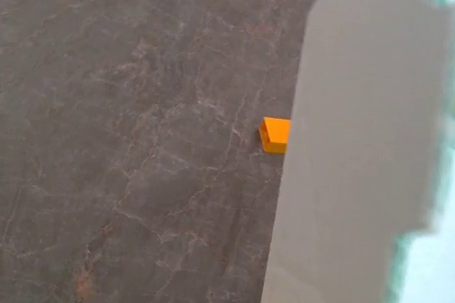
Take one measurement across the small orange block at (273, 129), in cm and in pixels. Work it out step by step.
Real size ≈ 3.5 cm
Opposite edges: (272, 152), (275, 117)
Size in the image = √((275 - 272)² + (152 - 117)²) = 35 px
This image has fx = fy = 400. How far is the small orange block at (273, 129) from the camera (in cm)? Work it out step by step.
Depth = focal length · real size / size in the image = 400 · 3.5 / 35 = 40.0 cm
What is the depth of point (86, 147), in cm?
31.3
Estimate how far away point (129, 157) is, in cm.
32.2
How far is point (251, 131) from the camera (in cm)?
38.8
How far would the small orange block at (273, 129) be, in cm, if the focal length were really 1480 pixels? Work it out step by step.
Depth = focal length · real size / size in the image = 1480 · 3.5 / 35 = 148.0 cm
